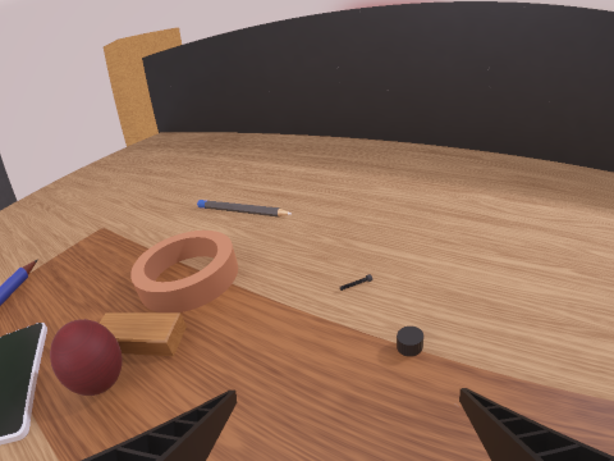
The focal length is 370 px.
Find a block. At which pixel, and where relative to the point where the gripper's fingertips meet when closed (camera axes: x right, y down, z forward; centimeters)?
(146, 332), offset (-14.1, 0.8, 12.3)

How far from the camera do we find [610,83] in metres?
0.375

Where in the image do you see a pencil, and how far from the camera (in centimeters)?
(242, 208), 46.1 centimeters

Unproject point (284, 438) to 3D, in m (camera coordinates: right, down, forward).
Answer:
(-0.015, 0.120, 0.194)

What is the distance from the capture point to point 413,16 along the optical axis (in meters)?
0.509

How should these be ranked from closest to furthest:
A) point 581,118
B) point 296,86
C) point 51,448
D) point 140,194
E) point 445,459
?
point 445,459
point 51,448
point 581,118
point 140,194
point 296,86

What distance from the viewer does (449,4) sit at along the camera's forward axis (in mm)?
466

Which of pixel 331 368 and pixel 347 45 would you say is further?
pixel 347 45

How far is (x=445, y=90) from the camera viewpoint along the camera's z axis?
541 mm

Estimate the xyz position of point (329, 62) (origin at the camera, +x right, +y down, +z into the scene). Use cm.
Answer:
(3.7, -30.9, 64.1)

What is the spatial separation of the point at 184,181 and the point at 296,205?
25.5 cm

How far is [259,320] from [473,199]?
28.8 centimetres

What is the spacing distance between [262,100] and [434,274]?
23.92 inches

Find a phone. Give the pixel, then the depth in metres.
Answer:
[8,388], 0.228 metres

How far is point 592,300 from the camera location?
0.235m

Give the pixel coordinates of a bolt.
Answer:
(357, 282)

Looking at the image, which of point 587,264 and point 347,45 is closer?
point 587,264

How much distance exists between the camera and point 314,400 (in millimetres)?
216

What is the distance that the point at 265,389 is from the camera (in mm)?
228

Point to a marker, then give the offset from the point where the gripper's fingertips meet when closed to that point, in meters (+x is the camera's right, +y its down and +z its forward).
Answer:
(1, 295), offset (-0.396, 0.009, 0.211)

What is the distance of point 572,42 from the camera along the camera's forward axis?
38.4 cm

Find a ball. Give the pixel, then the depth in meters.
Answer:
(86, 357), 0.209 meters

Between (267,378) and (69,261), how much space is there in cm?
34.7
